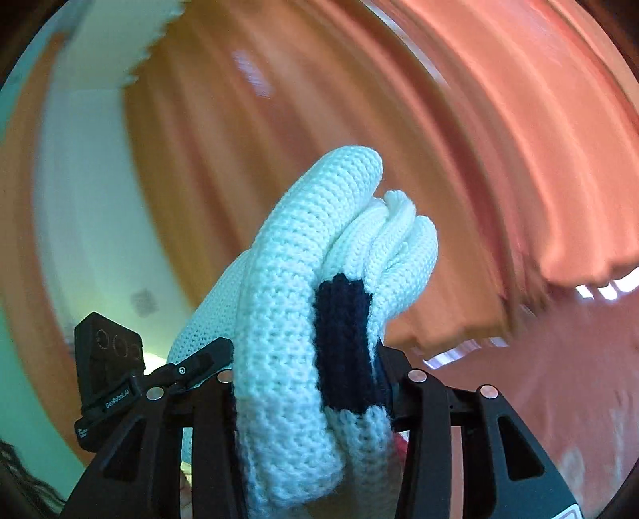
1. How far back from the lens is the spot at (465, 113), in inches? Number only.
15.9
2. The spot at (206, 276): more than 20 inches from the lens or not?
Yes.
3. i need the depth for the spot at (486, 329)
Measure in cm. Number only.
52.9
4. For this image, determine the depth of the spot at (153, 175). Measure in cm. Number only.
76.6
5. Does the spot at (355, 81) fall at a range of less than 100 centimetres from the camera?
Yes.
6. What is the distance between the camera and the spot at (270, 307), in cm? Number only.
7.9
